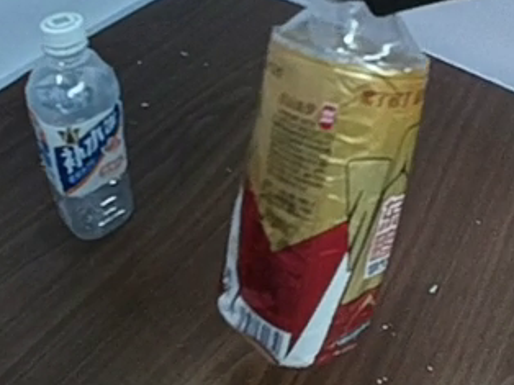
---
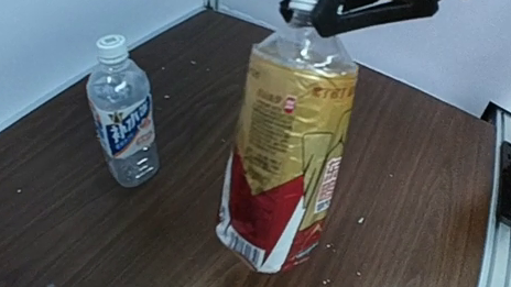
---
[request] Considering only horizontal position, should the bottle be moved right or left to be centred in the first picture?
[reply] right
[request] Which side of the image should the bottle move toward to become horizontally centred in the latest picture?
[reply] right
